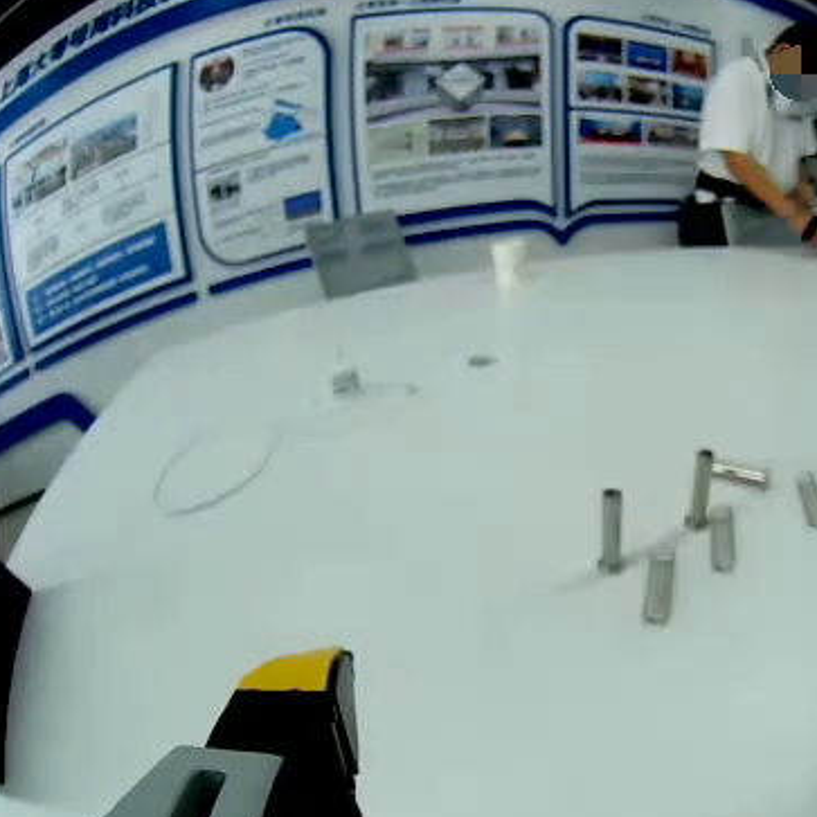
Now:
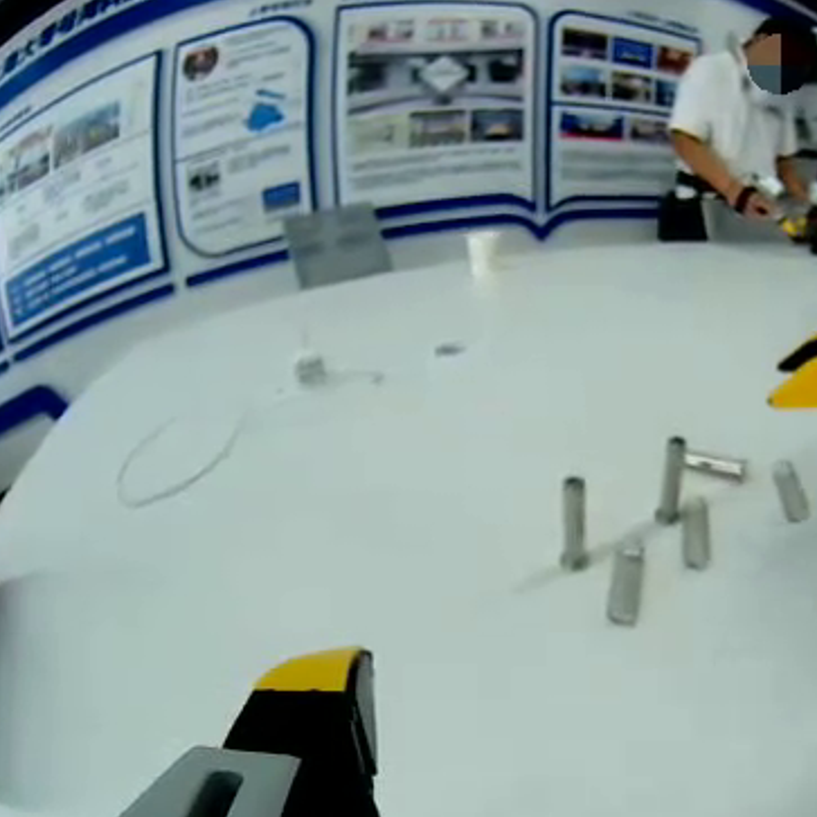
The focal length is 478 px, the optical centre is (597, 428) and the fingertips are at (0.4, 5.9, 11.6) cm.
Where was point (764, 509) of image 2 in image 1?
[786, 515]
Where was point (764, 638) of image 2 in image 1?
[786, 636]
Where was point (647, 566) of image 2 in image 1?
[677, 569]
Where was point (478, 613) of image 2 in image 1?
[520, 616]
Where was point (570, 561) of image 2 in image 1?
[607, 565]
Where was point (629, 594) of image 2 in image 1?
[661, 596]
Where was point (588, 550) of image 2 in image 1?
[624, 555]
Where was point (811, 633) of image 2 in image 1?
out of view
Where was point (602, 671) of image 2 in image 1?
[632, 672]
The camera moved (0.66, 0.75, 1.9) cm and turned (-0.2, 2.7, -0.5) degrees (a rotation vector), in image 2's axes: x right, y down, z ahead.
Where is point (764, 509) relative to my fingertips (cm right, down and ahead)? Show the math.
Match in image 1: (786, 515)
Lens distortion: small
With the camera's turn undone = (786, 515) rotated by (0.2, -2.7, 0.5) degrees = (760, 513)
Parallax in x = 760 - 764 = -4 px, too small to triangulate
Depth ≈ 31.1 cm
Right of the camera ≈ 11.4 cm
Down from the camera ≈ 5.6 cm
Offset = (right, down, depth) - fingertips = (11.4, 5.6, 31.1) - (0.4, 5.9, 11.6) = (11.0, -0.3, 19.5) cm
Would the fingertips close on that exact spot? no
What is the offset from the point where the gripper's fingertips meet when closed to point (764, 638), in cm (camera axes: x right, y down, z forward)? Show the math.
Match in image 1: (786, 636)
Lens distortion: too large to triangulate
Depth ≈ 21.9 cm
Right of the camera ≈ 8.6 cm
Down from the camera ≈ 10.8 cm
Offset = (right, down, depth) - fingertips = (8.6, 10.8, 21.9) - (0.4, 5.9, 11.6) = (8.2, 4.9, 10.3) cm
Would the fingertips close on that exact spot? no
